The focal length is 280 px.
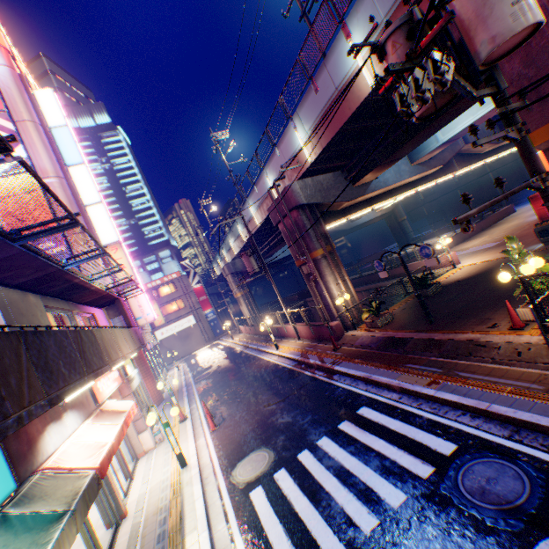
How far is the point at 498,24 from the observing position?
380 centimetres

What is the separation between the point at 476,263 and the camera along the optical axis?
17541mm

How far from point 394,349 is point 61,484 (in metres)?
10.5

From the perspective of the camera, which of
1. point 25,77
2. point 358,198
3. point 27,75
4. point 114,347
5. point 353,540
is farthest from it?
point 27,75

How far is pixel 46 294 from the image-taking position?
9.32m

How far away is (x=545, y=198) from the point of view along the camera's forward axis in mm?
4783

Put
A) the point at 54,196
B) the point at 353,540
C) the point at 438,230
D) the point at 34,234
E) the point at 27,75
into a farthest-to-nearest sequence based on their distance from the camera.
1. the point at 438,230
2. the point at 27,75
3. the point at 34,234
4. the point at 353,540
5. the point at 54,196

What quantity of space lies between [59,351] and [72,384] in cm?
65

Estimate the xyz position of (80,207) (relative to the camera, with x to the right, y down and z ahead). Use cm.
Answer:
(-1465, -510, 2125)

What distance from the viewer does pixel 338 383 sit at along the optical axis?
11118 mm

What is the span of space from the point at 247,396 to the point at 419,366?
8536 mm

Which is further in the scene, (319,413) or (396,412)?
(319,413)

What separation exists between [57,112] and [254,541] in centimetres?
3033

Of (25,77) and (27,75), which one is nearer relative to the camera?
(25,77)

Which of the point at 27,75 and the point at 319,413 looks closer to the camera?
the point at 319,413

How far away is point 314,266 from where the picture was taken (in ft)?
57.1

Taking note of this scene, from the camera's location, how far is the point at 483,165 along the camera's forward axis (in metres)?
44.2

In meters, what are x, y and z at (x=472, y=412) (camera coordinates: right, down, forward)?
(4.58, 3.17, 6.51)

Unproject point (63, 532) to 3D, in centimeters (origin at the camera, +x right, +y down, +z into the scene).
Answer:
(-275, 336, 368)

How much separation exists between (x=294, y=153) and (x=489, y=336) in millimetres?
12563

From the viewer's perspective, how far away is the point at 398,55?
5.04 meters

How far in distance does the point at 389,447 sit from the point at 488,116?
18579 millimetres

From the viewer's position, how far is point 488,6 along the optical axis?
150 inches
